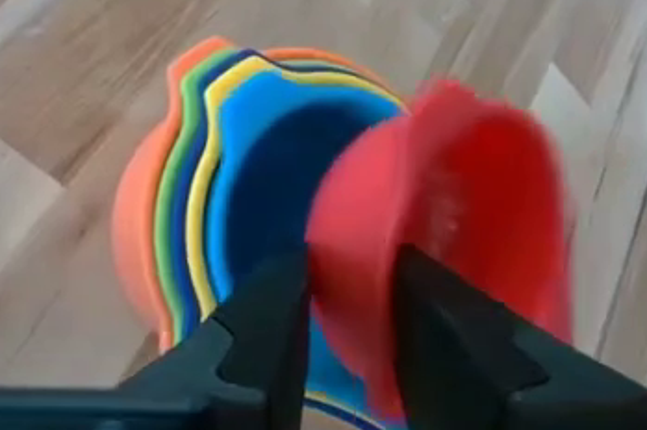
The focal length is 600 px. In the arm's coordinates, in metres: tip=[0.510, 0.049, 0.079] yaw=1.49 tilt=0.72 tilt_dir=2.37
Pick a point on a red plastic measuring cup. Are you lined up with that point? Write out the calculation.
Red plastic measuring cup: at (456, 228)
Where the gripper would land, going straight down: (195, 275)
Error right in the picture ≈ 0.026 m
Error up in the picture ≈ 0.009 m
Picture right, in the arm's axes = (cos(yaw), sin(yaw)) = (cos(1.49), sin(1.49)) = (0.081, 0.997)
Picture up, in the arm's axes = (-sin(yaw), cos(yaw)) = (-0.997, 0.081)
Move = error right · picture right + error up · picture up = 0.026 · (0.081, 0.997) + 0.009 · (-0.997, 0.081) = (-0.007, 0.027) m
Target = tip + move = (0.510, 0.049) + (-0.007, 0.027) = (0.503, 0.076) m
Distance to move = √((-0.007)² + 0.027²) = 0.028 m
Lined up (within 0.02 m)? 0.028 ≥ 0.02, so no
